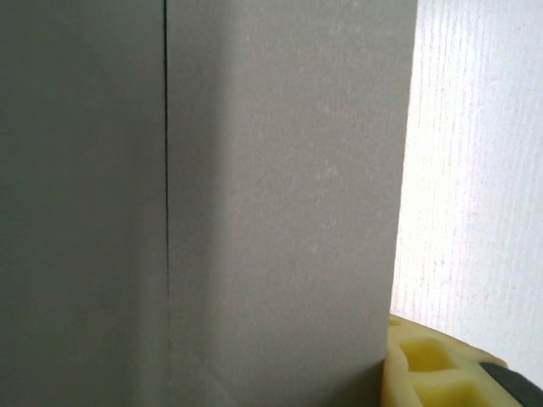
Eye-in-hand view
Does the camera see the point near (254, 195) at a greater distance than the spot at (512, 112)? no
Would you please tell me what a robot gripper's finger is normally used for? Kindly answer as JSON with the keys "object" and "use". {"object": "gripper finger", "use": "grasping and holding objects"}
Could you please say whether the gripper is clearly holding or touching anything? Nothing clearly held; contact is unclear
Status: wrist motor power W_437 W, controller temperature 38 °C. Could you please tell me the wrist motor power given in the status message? W_437 W
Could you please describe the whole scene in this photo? Flat, smooth grey surfaces fill the left and middle of the view, with a thin dark vertical line between them. To the right is a bright, whitish surface with faint vertical grain. A yellow piece with hollows and a dark part beside it reaches in from the lower right corner.
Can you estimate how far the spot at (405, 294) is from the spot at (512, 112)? I get 0.105 metres.
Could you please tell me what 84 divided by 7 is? 12
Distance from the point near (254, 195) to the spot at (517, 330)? approx 0.191 metres
